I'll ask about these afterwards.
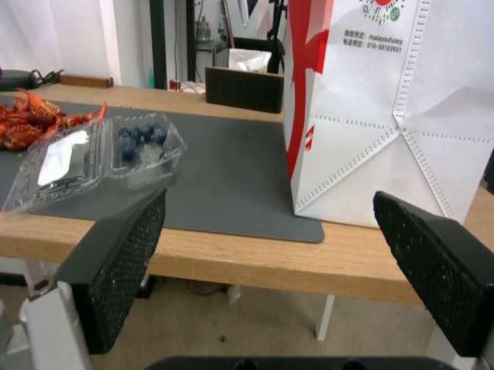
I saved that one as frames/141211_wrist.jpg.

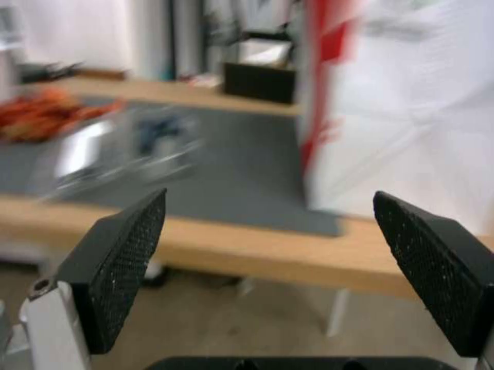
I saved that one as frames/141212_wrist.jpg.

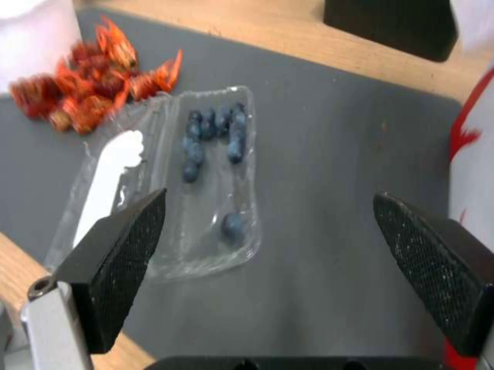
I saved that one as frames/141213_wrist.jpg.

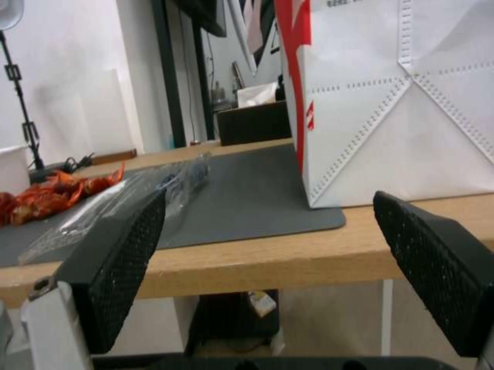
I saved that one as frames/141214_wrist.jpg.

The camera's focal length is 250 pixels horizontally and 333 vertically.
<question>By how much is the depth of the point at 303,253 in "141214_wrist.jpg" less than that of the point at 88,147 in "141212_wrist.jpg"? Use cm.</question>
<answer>12.5 centimetres</answer>
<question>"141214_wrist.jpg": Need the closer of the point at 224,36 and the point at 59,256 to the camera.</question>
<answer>the point at 59,256</answer>
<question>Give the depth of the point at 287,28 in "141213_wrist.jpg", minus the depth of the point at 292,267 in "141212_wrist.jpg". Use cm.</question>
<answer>25.2 centimetres</answer>
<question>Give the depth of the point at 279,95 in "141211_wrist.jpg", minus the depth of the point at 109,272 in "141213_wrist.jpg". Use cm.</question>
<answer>62.1 centimetres</answer>
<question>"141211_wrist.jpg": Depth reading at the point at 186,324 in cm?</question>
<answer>109.4 centimetres</answer>
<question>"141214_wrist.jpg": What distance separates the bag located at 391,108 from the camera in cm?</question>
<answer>23.8 centimetres</answer>
